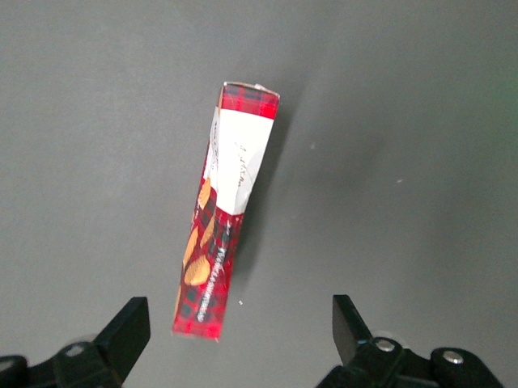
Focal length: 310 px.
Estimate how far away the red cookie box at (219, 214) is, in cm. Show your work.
Real size ≈ 20.8 cm
Edge pixels: (189, 335), (252, 85)
Size in pixels = √((252 − 189)² + (335 − 85)²) = 258 px
Depth = focal length × real size / size in pixels = 310 × 20.8 / 258 = 25.0 cm
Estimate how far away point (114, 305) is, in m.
0.37
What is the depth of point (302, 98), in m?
0.33
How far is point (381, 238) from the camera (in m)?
0.39
